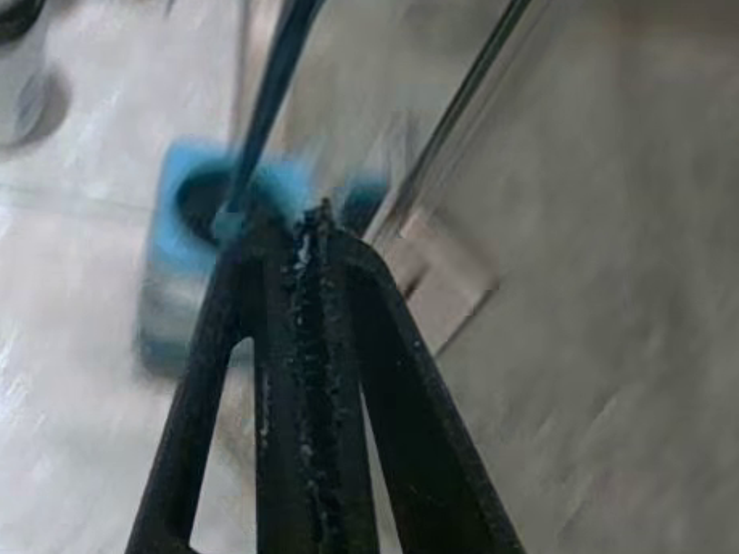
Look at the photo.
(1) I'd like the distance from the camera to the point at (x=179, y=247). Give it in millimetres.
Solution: about 671 mm
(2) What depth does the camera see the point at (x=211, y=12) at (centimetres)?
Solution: about 100.5 cm
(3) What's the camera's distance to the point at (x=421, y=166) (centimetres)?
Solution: about 50.4 cm
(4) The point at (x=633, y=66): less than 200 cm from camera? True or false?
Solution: true
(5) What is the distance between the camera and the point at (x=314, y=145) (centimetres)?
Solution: about 88.2 cm
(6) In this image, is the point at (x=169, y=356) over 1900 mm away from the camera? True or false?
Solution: false
